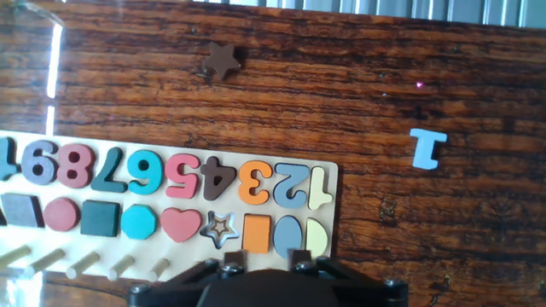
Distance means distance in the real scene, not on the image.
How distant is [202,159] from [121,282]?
16.3 centimetres

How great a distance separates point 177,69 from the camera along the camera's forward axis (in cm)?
42.0

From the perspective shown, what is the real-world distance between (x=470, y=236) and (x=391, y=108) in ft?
0.54

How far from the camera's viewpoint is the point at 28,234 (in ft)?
1.37

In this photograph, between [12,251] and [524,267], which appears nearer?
[12,251]

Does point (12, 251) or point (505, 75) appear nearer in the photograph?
point (12, 251)

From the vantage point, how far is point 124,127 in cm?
42.2

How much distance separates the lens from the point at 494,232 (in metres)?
0.42

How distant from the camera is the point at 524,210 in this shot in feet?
1.39

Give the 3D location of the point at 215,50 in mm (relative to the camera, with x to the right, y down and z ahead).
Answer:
(-63, -104, 404)

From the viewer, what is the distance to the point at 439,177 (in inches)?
16.67

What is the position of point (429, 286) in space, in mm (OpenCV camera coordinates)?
(170, 150, 427)

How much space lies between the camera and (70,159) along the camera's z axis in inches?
16.07

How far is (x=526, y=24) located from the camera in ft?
1.37

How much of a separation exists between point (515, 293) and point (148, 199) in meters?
0.42

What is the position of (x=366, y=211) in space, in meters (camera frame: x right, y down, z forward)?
(0.100, 0.067, 0.425)

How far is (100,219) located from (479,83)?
431mm

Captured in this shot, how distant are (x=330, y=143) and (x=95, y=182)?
0.25m

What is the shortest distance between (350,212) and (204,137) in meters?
0.18

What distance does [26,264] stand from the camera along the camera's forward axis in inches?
16.52

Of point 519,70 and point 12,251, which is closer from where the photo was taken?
point 12,251
